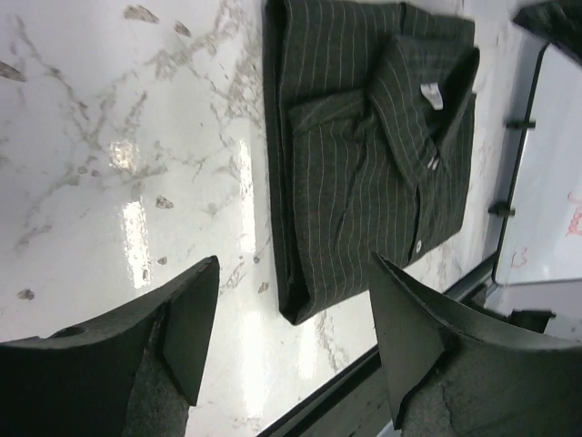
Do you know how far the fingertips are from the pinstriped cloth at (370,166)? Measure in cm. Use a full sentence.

The distance from the fingertips to the pinstriped cloth is 14.4 centimeters.

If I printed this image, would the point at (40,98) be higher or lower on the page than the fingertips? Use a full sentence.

The point at (40,98) is higher in the image.

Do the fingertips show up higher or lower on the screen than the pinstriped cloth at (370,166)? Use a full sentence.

The fingertips are lower in the photo.

